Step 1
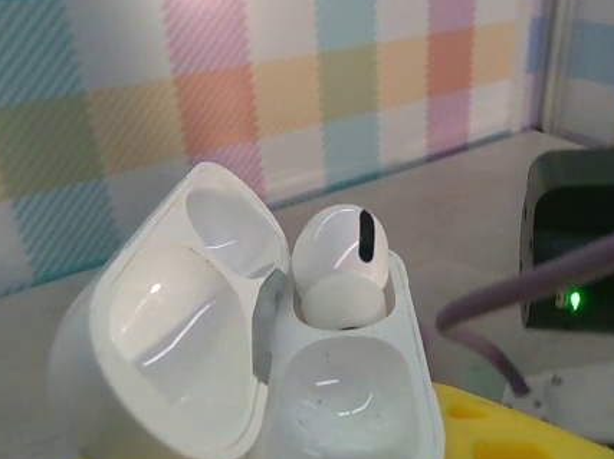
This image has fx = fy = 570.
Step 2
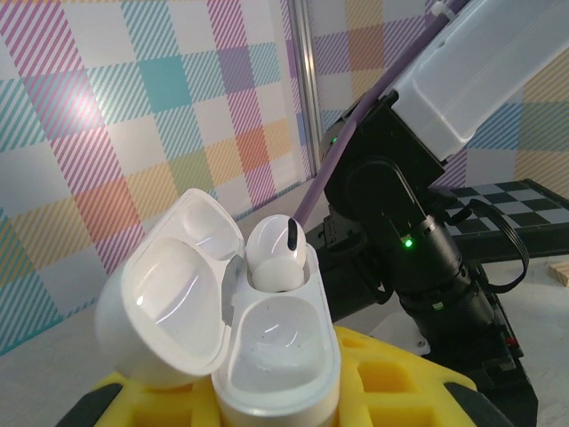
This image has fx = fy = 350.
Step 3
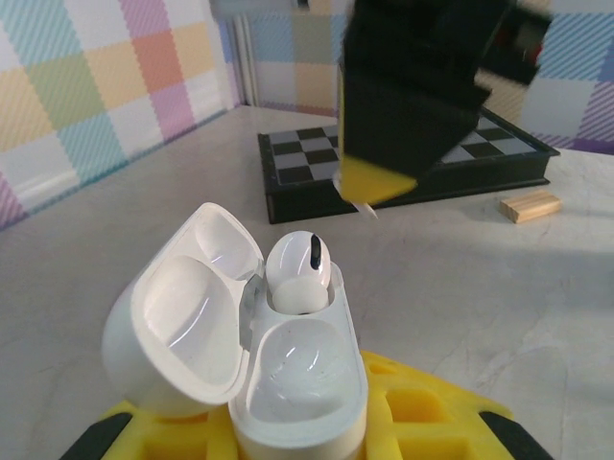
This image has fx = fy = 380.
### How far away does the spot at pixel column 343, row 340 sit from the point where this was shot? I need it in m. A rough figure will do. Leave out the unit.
0.07

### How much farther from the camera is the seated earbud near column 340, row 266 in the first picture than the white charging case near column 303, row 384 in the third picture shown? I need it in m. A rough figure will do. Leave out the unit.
0.02

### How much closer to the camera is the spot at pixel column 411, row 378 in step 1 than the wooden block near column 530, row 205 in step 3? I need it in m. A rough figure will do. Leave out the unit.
0.34

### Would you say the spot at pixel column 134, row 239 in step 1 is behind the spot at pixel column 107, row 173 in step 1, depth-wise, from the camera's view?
No.

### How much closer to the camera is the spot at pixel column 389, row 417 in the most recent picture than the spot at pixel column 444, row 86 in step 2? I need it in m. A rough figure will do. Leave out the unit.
0.13

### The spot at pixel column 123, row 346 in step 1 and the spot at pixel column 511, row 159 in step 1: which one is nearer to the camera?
spot at pixel column 123, row 346 in step 1

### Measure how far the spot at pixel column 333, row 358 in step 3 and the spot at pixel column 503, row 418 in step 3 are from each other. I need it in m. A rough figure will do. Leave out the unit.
0.03

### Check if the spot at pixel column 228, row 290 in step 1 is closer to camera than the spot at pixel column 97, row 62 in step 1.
Yes.

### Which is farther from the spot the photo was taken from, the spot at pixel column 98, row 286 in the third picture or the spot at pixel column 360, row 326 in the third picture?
spot at pixel column 98, row 286 in the third picture

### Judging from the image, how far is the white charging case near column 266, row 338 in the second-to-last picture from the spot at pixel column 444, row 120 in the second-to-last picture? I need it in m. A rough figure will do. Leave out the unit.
0.18

